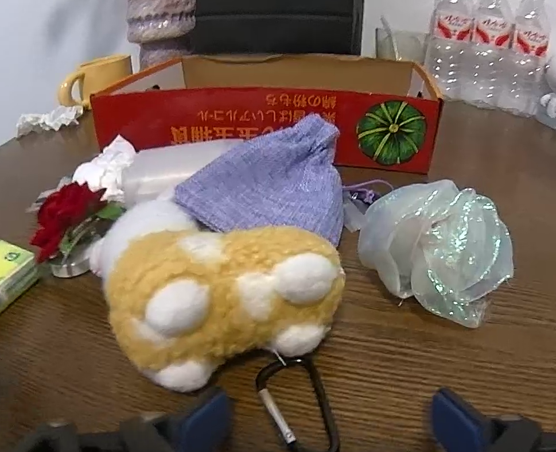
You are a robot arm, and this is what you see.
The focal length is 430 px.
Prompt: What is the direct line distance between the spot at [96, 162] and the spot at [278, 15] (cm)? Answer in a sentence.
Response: Going straight from the spot at [96, 162] to the spot at [278, 15] covers 40.4 cm.

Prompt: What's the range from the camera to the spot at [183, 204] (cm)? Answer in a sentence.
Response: The spot at [183, 204] has a depth from the camera of 22.6 cm.

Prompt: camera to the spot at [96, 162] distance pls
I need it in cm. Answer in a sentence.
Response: Measured from the camera, the spot at [96, 162] is 31.8 cm away.

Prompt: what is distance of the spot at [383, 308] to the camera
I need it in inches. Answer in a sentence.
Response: The camera is separated from the spot at [383, 308] by 8.4 in.

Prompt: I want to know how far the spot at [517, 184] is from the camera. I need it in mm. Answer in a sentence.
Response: From the lens, the spot at [517, 184] is about 355 mm away.

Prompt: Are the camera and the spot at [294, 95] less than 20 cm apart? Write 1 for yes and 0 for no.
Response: 0

